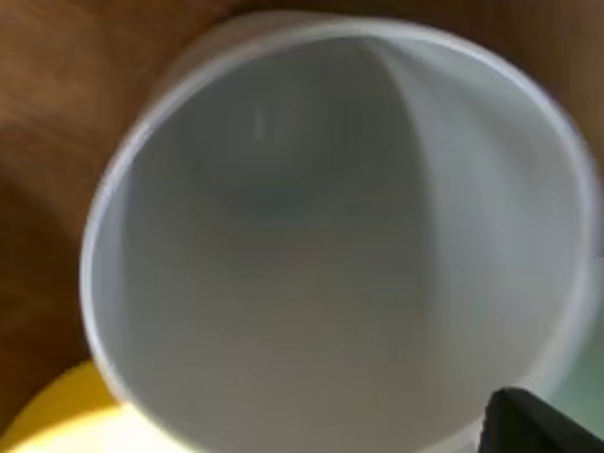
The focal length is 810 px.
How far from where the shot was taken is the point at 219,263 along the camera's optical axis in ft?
0.598

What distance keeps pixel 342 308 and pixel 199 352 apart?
0.108 ft

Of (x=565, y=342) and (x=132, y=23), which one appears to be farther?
(x=132, y=23)

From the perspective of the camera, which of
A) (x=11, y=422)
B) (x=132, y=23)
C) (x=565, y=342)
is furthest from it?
(x=11, y=422)

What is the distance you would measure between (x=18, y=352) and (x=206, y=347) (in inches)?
3.24

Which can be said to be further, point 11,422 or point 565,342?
point 11,422

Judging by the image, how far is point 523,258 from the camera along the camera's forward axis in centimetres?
14.2

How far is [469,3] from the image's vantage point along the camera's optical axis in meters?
0.197

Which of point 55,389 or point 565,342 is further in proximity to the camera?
point 55,389

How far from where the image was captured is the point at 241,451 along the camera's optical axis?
13.6cm

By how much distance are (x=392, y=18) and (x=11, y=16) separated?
0.299 feet

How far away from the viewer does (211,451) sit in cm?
13.5

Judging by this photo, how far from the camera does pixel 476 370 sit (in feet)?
0.456

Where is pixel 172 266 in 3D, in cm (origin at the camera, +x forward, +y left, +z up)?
(17.1, 2.8, -0.8)

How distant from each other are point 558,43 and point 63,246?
0.135 m

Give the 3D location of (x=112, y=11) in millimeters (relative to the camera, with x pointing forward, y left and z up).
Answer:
(183, 45, 51)

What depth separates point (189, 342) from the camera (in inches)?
6.02

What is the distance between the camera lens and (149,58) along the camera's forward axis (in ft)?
0.619

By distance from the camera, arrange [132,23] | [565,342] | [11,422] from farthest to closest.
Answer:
[11,422] → [132,23] → [565,342]

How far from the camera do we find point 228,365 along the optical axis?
5.96 inches

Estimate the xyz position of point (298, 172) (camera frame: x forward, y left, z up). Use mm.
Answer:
(202, 1, 14)

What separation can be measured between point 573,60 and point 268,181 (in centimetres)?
8.3

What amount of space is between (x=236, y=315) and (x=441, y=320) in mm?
42
